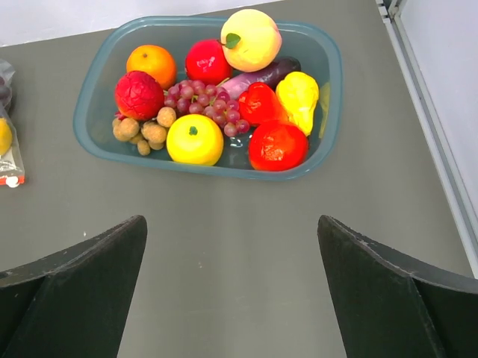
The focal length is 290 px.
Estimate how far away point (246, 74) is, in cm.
43.5
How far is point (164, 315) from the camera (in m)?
0.382
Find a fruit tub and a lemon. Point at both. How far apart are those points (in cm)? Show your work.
Fruit tub: at (306, 42), depth: about 43.4 cm
Lemon: at (5, 132), depth: about 47.0 cm
Difference across the image: about 49.7 cm
Depth difference = 47.0 - 43.4 = 3.6 cm
Total distance = sqrt(difference across the image^2 + depth difference^2) = sqrt(49.7^2 + 3.6^2) = 49.8 cm
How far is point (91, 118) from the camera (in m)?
0.418
